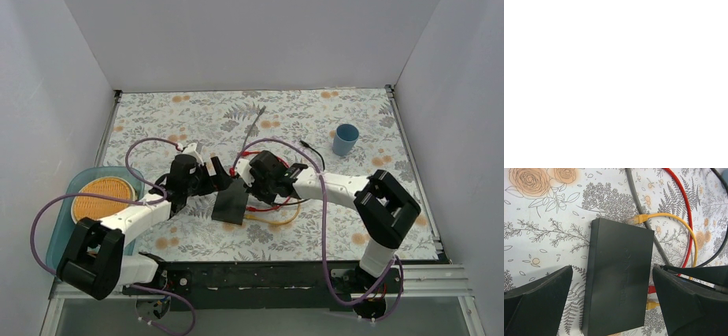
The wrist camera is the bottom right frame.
Looking down the gripper's axis, the fingertips are behind the box seen at column 619, row 273 by 20 mm.
To line up with the box seen at column 619, row 273, the gripper must shift right.
